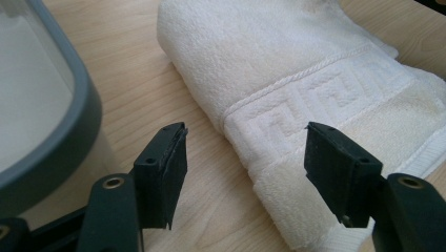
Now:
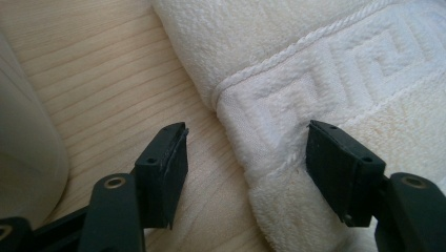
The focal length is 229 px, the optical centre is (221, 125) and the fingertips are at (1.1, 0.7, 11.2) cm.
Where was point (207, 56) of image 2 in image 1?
[214, 96]
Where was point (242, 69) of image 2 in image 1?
[236, 102]
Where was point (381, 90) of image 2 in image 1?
[338, 116]
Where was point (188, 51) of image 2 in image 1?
[202, 95]
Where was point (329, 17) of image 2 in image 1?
[293, 69]
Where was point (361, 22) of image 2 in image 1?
[318, 72]
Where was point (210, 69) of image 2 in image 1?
[216, 105]
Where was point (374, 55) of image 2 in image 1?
[330, 92]
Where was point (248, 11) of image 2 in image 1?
[239, 65]
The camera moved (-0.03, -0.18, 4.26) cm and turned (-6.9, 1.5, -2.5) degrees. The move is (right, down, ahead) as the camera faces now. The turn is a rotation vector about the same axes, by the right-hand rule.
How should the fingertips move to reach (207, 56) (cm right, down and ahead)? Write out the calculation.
Match in image 1: (214, 96)
Lens distortion: small, but the point shifts too little to triangulate reliably
Estimated depth ≈ 9.7 cm
Right of the camera = (x - centre x) * depth / focal length = (207 - 221) * 9.7 / 229 = -0.6 cm
Down from the camera = (y - centre y) * depth / focal length = (56 - 125) * 9.7 / 229 = -2.9 cm
From the fingertips = (right, down, depth) - fingertips = (-0.6, -2.9, 9.7) - (1.1, 0.7, 11.2) = (-1.7, -3.6, -1.5) cm
Between the fingers? no
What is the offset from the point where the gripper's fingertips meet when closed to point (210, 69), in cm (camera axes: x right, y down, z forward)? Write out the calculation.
Match in image 1: (216, 105)
Lens distortion: small
Corrected for the turn = (216, 105) rotated by (6.9, -1.5, 2.5) degrees = (211, 76)
Parallax in y = 76 - 69 = 7 px, too small to triangulate
Estimated depth ≈ 9.6 cm
Right of the camera = (x - centre x) * depth / focal length = (210 - 221) * 9.6 / 229 = -0.5 cm
Down from the camera = (y - centre y) * depth / focal length = (69 - 125) * 9.6 / 229 = -2.3 cm
From the fingertips = (right, down, depth) - fingertips = (-0.5, -2.3, 9.6) - (1.1, 0.7, 11.2) = (-1.6, -3.0, -1.6) cm
Between the fingers? no
